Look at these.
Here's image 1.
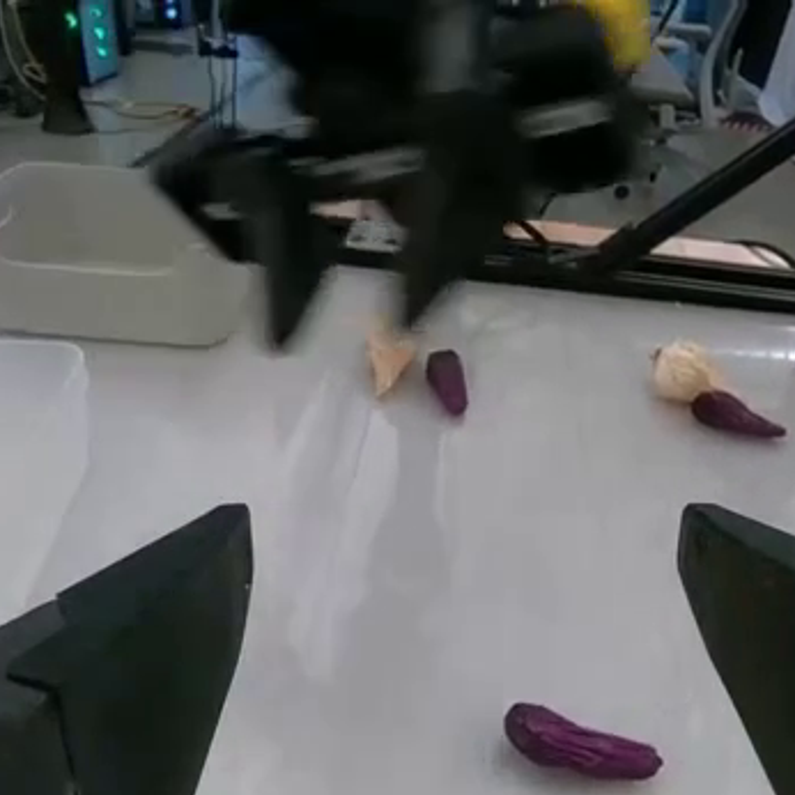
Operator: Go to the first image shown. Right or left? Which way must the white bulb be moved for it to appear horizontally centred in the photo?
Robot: left
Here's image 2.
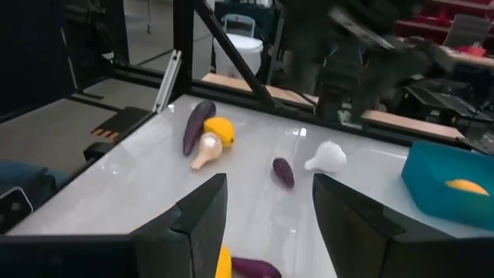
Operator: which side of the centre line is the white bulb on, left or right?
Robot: right
